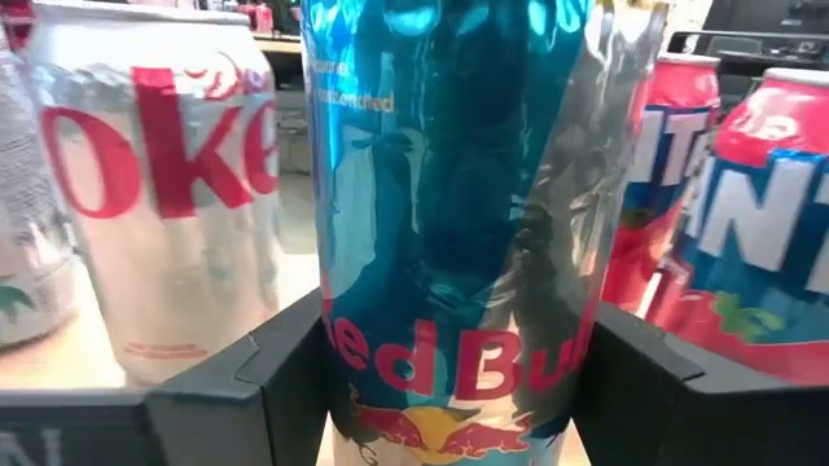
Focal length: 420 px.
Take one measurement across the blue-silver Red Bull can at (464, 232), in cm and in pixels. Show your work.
Real size ≈ 4.5 cm
Edges: (319, 232), (612, 232)
Size in pixels = 612 - 319 = 293 px
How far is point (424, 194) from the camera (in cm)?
5.5
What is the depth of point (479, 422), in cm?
6.9
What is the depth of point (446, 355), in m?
0.06
